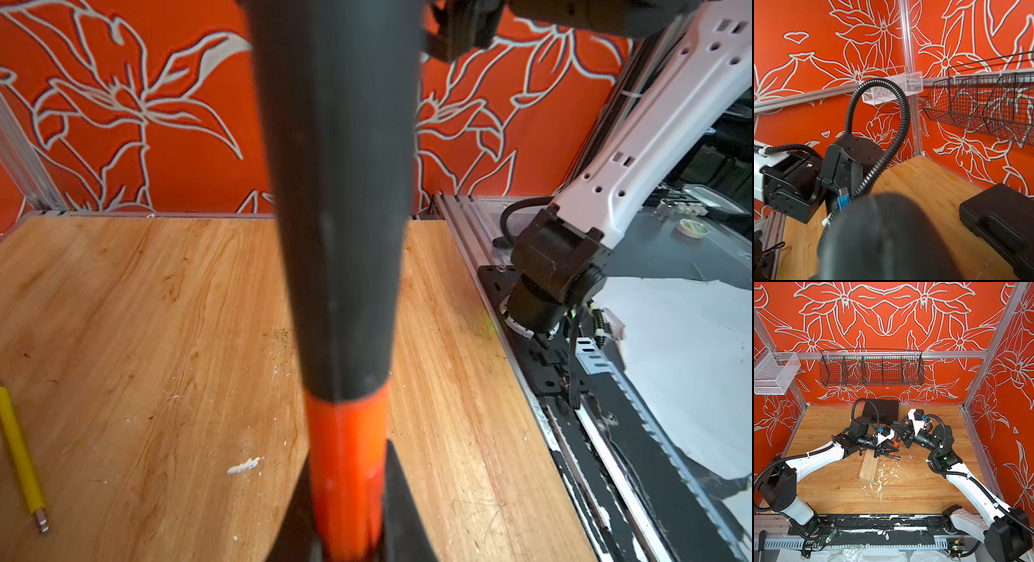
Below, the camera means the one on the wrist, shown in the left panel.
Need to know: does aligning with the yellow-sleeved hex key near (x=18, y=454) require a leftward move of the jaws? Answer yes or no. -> yes
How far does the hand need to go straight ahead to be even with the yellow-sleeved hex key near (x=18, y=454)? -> 4.9 in
